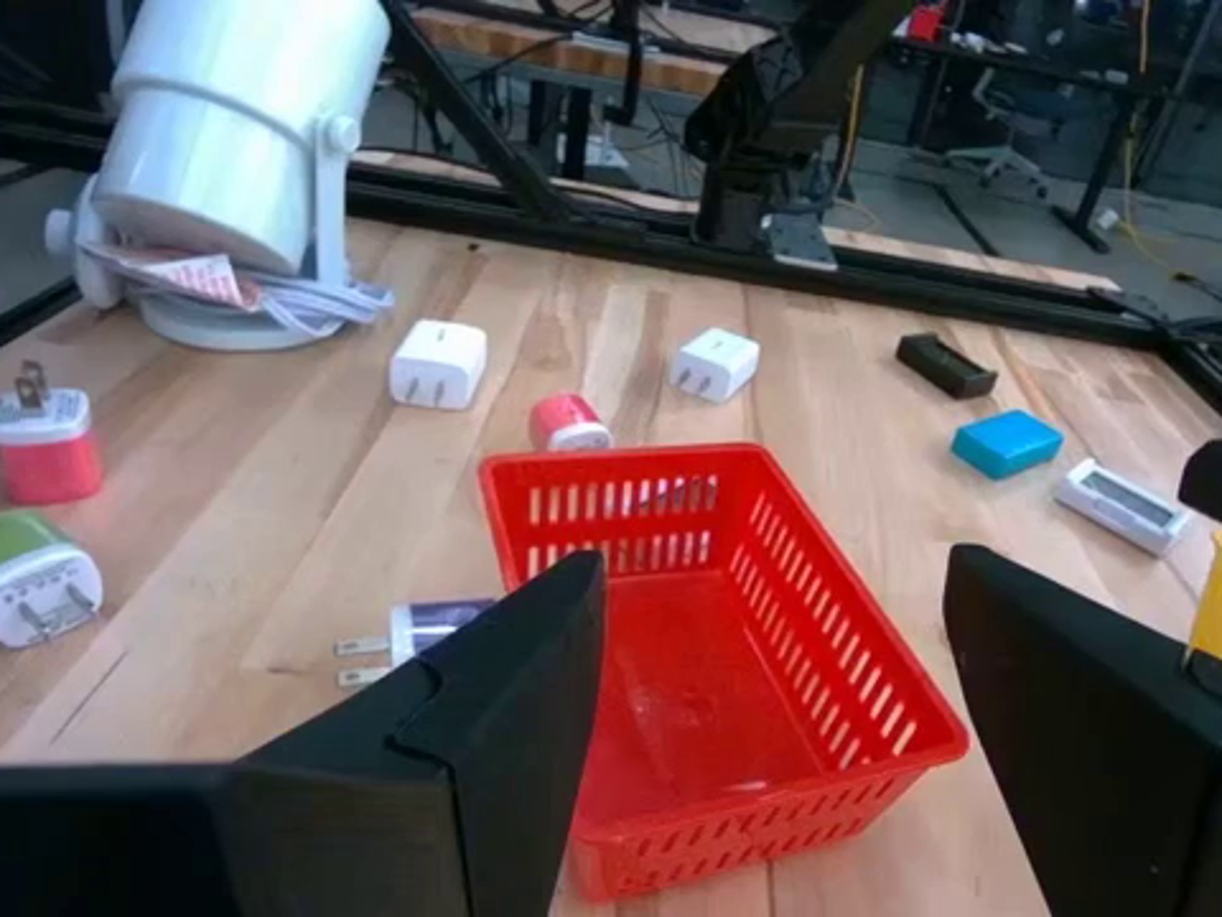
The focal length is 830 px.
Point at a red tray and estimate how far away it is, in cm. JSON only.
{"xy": [775, 714], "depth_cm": 29.1}
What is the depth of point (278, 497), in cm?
34.5
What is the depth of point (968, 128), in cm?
426.5
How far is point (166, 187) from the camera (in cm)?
37.4
